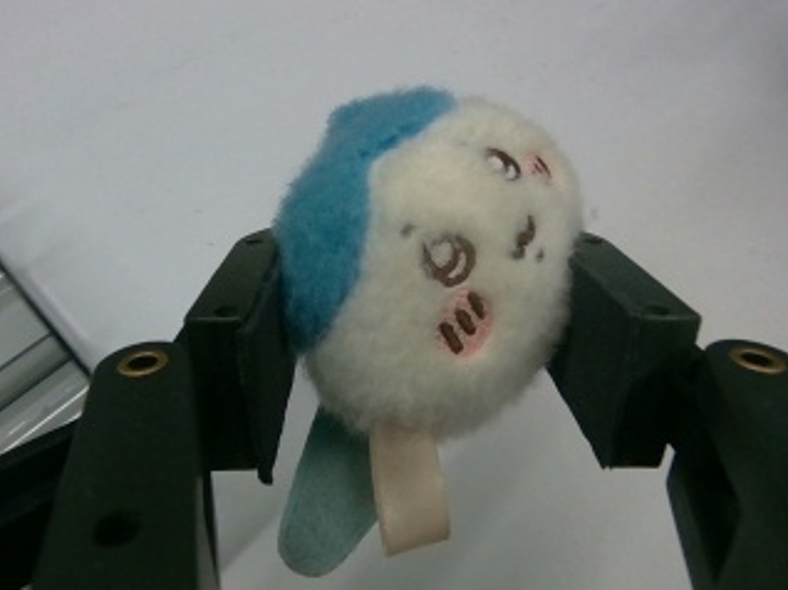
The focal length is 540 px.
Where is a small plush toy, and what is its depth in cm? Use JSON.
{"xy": [427, 226], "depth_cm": 7.3}
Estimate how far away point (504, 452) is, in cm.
17.1
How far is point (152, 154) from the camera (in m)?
0.237
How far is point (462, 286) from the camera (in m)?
0.073
